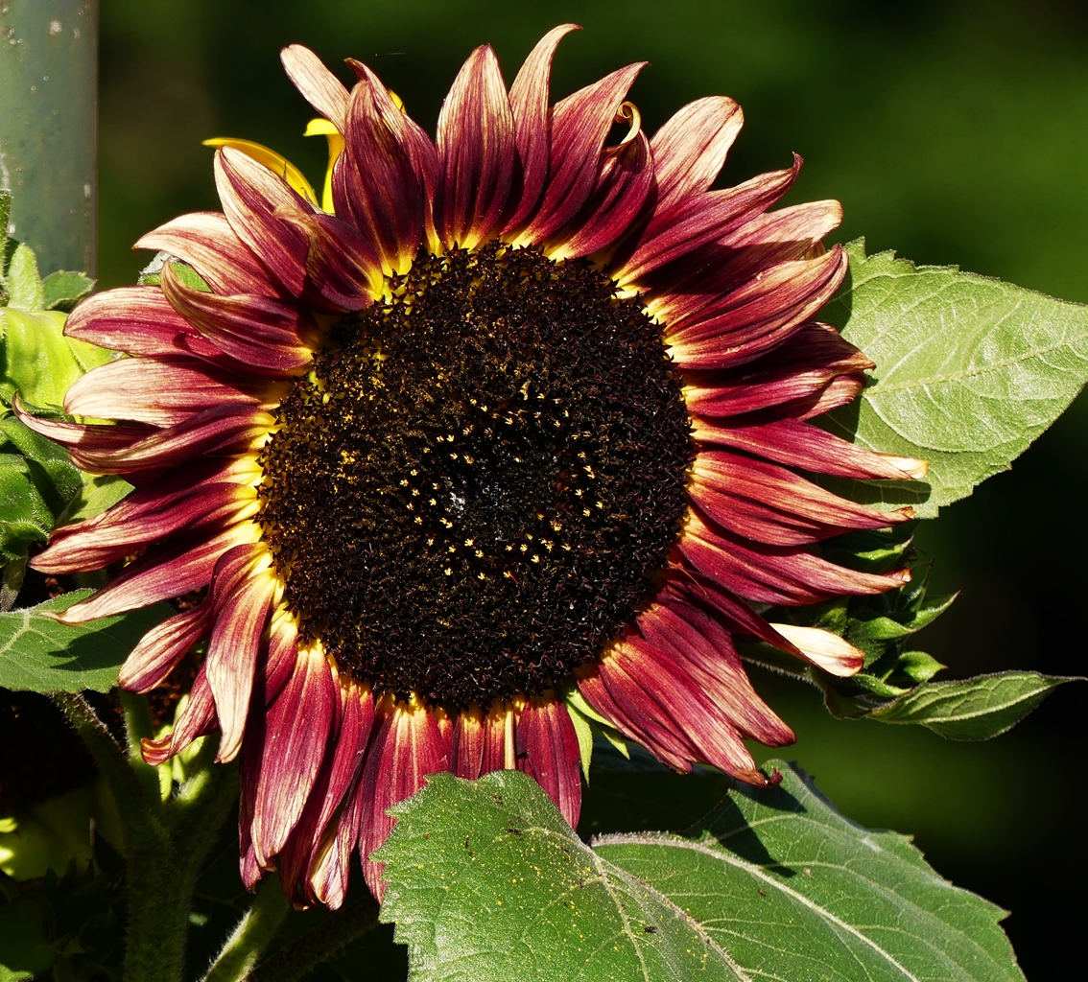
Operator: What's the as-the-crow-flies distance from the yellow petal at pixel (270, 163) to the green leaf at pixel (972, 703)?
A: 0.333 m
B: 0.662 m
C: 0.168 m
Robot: C
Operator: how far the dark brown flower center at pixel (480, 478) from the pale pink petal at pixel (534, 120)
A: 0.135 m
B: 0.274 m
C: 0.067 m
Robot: C
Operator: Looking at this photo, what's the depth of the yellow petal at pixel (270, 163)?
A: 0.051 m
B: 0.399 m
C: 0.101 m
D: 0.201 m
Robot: B
